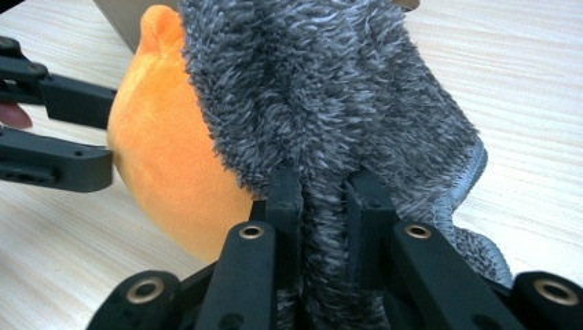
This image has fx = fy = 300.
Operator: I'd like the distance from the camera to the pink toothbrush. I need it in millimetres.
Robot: Not visible.
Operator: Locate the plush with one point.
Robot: (165, 158)
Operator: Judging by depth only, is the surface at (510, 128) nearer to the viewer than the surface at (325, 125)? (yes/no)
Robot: No.
